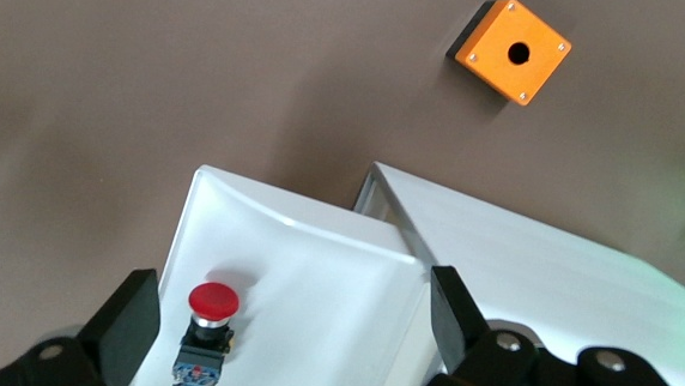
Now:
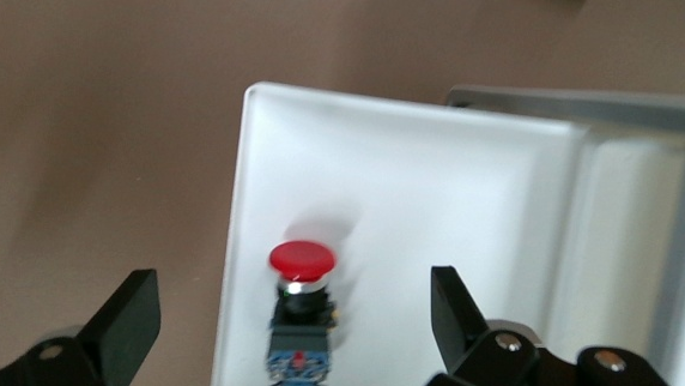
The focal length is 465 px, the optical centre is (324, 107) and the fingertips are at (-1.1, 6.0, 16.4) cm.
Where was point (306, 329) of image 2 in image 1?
[206, 352]
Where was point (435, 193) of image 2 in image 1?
[323, 269]
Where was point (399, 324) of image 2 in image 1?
[277, 353]
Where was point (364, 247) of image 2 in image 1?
[263, 296]
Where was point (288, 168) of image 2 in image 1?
[217, 230]
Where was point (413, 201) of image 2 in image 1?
[306, 271]
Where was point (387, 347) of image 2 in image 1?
[265, 368]
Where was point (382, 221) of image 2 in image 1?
[281, 280]
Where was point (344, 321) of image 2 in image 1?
[238, 345]
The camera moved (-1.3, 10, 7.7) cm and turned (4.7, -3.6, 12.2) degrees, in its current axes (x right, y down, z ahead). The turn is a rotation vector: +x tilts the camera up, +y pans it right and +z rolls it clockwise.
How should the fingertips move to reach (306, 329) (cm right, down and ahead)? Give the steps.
Match in image 1: (206, 352)
Lens distortion: small
Without the rotation = (206, 352) rotated by (-4.7, 3.6, -12.2) degrees = (292, 417)
Shift in y = 417 - 329 = 88 px
Pixels from centre = 417 - 107 = 310 px
Depth = (focal length × move down - pixels from centre × move ahead) / shift = (465 × 10 - 310 × 7.7) / 88 = (4650 - 2387) / 88 = 2263 / 88 = 25.7 cm
Right of the camera = (x - centre x) × depth / focal length = (306 - 324) × 25.7 / 465 = -1.0 cm
Down from the camera = (y - centre y) × depth / focal length = (329 - 107) × 25.7 / 465 = 12.3 cm
Offset = (right, down, depth) - fingertips = (-1.0, 12.3, 25.7) - (-1.1, 6.0, 16.4) = (0.1, 6.3, 9.3) cm
Would closing now pinch that exact spot? no
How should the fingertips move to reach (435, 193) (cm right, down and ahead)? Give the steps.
Match in image 1: (323, 269)
Lens distortion: small
Without the rotation = (323, 269) rotated by (-4.7, 3.6, -12.2) degrees = (392, 307)
Shift in y = 307 - 193 = 114 px
Pixels from centre = 307 - 107 = 200 px
Depth = (focal length × move down - pixels from centre × move ahead) / shift = (465 × 10 - 200 × 7.7) / 114 = (4650 - 1540) / 114 = 3110 / 114 = 27.3 cm
Right of the camera = (x - centre x) × depth / focal length = (435 - 324) × 27.3 / 465 = 6.5 cm
Down from the camera = (y - centre y) × depth / focal length = (193 - 107) × 27.3 / 465 = 5.0 cm
Offset = (right, down, depth) - fingertips = (6.5, 5.0, 27.3) - (-1.1, 6.0, 16.4) = (7.6, -1.0, 10.9) cm
Would closing now pinch that exact spot? no
